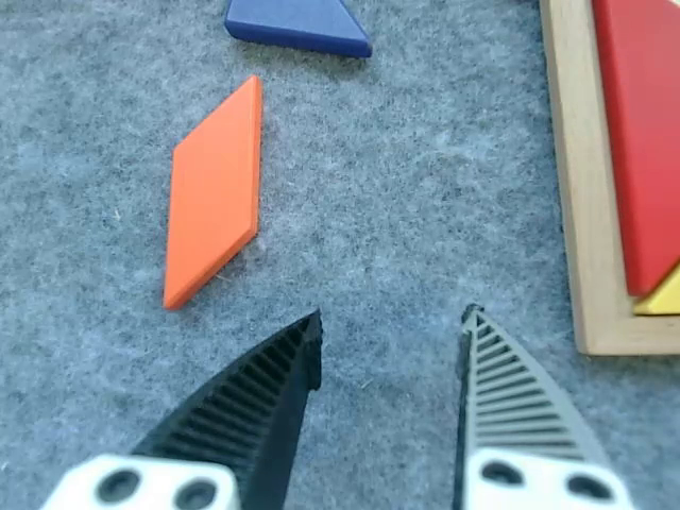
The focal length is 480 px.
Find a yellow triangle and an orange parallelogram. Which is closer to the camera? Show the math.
Yellow triangle: pixel (662, 302), depth ≈ 12.1 cm
Orange parallelogram: pixel (216, 162), depth ≈ 14.2 cm
Compare the depths: 12.1 < 14.2
Closer to the camera: yellow triangle
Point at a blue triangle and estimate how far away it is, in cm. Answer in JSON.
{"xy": [320, 26], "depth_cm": 14.3}
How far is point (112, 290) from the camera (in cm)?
14.8
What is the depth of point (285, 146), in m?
0.148
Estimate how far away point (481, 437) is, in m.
0.080
